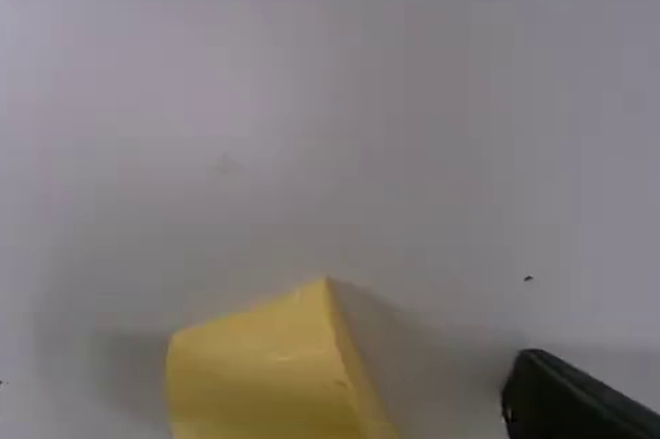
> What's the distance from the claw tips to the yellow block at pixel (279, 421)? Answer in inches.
0.4 inches
